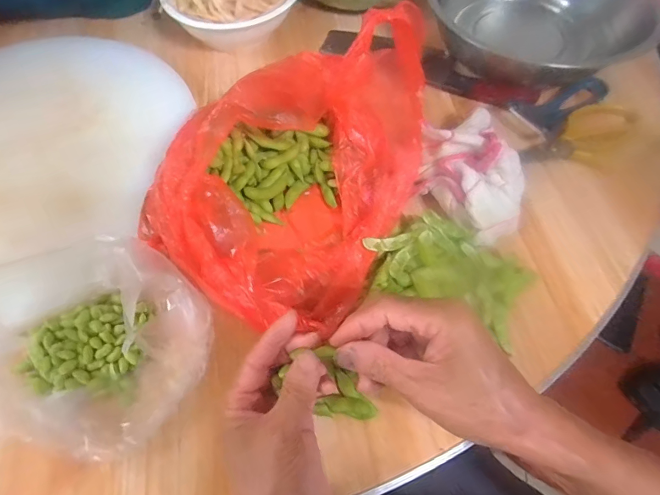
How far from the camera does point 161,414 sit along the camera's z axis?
33.8 centimetres

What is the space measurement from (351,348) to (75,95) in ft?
1.544

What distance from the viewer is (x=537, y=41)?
60.9cm

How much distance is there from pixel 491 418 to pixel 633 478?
9.5 centimetres

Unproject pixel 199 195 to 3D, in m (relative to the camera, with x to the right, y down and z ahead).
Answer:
(-0.121, -0.048, 0.366)

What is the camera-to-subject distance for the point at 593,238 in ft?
1.566

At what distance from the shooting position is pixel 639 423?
699 millimetres

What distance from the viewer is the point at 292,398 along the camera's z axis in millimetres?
297

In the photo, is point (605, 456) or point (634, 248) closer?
point (605, 456)

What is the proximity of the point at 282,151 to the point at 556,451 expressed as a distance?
34.3 centimetres

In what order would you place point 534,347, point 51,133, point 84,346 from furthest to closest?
point 51,133
point 534,347
point 84,346

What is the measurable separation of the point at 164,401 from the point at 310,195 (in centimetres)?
25.3

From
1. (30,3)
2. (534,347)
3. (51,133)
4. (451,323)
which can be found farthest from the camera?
(30,3)

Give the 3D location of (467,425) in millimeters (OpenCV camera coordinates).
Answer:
(82, 109, 277)

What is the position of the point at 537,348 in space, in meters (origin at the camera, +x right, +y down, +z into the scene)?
(0.183, 0.090, 0.414)

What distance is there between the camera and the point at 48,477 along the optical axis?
1.071 feet

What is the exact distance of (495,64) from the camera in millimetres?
530

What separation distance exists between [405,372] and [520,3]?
55.9 cm

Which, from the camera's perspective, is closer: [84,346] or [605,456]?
[605,456]

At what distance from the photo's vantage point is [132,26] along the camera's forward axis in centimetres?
58.7

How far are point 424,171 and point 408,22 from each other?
17.0 cm

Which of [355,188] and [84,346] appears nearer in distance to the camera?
[84,346]

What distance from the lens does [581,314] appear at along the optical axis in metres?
0.434
